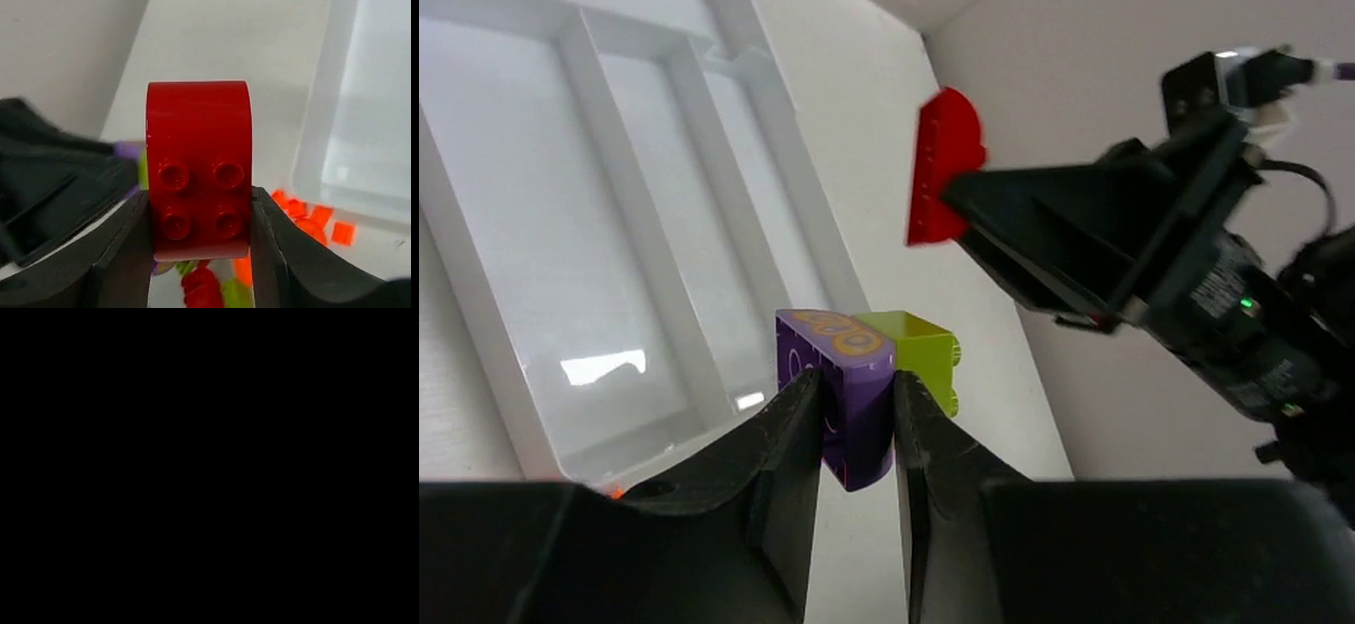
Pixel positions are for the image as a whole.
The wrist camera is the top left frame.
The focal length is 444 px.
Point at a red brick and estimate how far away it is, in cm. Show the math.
Location: (198, 162)
Opposite edges: (198, 82), (198, 259)
Apparent span = 259 − 82 = 177 px
Actual span ≈ 5.6 cm
Depth = focal length × actual span ÷ apparent span = 444 × 5.6 ÷ 177 = 14.0 cm
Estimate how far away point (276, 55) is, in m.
0.453
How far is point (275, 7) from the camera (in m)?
0.475
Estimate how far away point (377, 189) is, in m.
0.324
